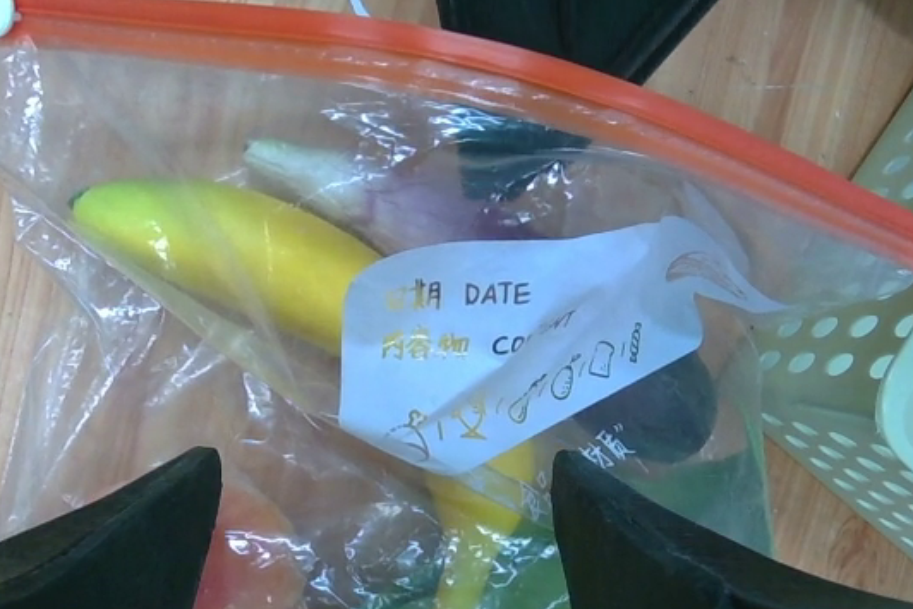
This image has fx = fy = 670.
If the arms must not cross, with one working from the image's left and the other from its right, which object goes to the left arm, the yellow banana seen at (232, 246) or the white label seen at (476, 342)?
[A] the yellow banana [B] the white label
[A] the yellow banana
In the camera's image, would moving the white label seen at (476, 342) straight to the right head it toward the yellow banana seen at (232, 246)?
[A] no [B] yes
[A] no
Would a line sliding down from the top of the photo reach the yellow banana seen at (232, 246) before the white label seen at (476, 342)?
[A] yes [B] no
[A] yes
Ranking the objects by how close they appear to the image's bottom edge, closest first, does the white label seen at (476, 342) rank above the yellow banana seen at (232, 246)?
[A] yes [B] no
[A] yes
